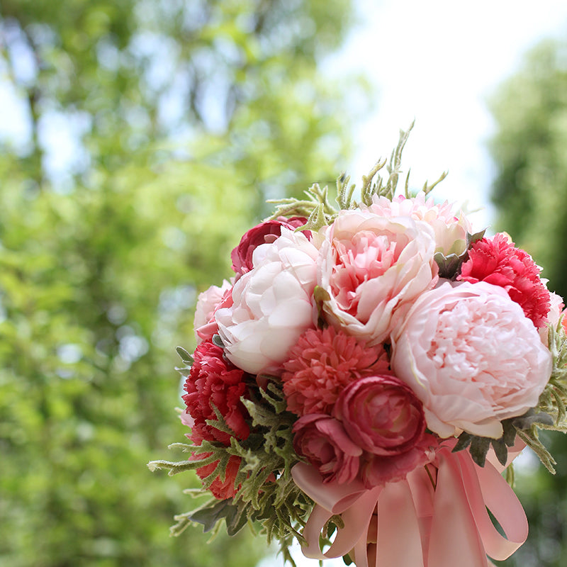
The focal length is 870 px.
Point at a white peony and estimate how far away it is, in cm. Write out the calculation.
Pixel: (270, 305)
Opposite edges: (243, 368), (300, 232)
Apparent size = sqrt((300 - 243)^2 + (368 - 232)^2) = 147 px
Actual size ≈ 9.7 cm
Depth = focal length * actual size / apparent size = 870 * 9.7 / 147 = 57.4 cm
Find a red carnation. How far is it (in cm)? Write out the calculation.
Pixel: (327, 369)
Opposite edges: (284, 392), (380, 345)
Apparent size = sqrt((380 - 284)^2 + (392 - 345)^2) = 107 px
Actual size ≈ 6.7 cm
Depth = focal length * actual size / apparent size = 870 * 6.7 / 107 = 54.5 cm
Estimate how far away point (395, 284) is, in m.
0.555
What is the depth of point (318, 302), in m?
0.569
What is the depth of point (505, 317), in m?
0.542
